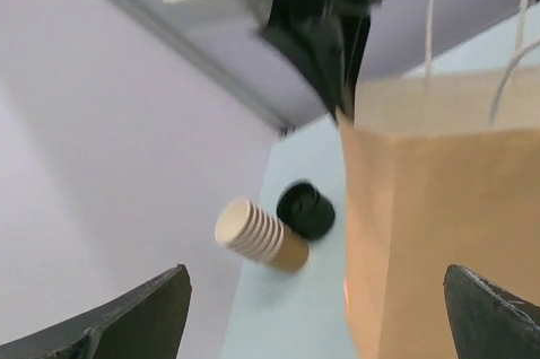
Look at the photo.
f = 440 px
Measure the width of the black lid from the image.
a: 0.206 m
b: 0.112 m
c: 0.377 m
b
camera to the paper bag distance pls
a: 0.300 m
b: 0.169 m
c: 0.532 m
a
